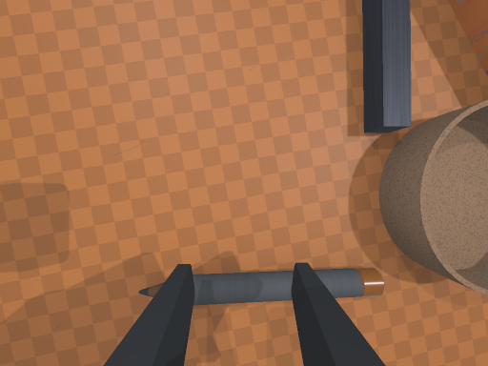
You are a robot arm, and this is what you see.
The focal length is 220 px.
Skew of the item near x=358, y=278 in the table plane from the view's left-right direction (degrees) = 0
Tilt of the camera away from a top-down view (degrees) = 5
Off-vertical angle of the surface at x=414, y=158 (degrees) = 1
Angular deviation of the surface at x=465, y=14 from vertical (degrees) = 0
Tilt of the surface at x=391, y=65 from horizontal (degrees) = 0
